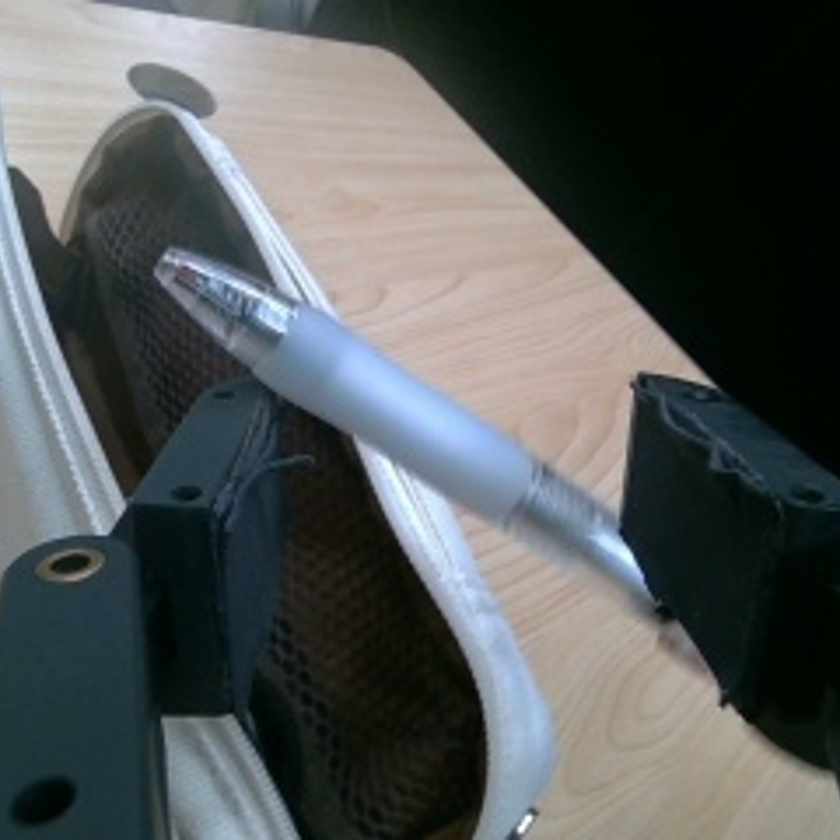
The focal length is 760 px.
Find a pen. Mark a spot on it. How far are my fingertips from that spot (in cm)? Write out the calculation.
Where the fingertips would meet: at (446, 470), depth ~ 11.4 cm
Pen: at (393, 407), depth ~ 10.6 cm
Ahead = object depth - fingertip depth = 10.6 - 11.4 = -0.8 cm
Right of the fingertips ~ -0.8 cm
Down from the fingertips ~ -0.9 cm
Distance = sqrt(ahead**2 + right**2 + down**2) = sqrt((-0.8)**2 + (-0.8)**2 + (-0.9)**2) = 1.4 cm
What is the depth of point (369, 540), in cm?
17.2
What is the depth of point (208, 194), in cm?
18.3
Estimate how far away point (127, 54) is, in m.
0.421
